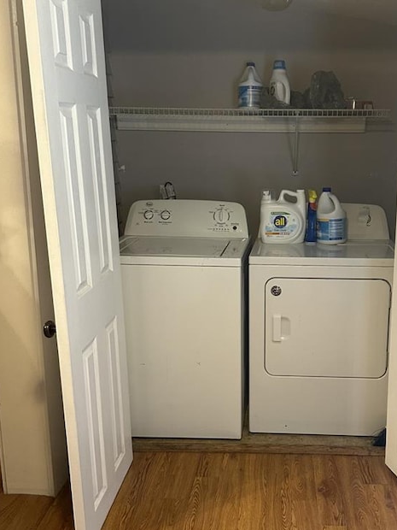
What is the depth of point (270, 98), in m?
3.164
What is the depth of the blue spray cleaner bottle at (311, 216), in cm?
282.4
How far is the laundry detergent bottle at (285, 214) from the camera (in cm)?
275.8
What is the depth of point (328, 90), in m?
3.148
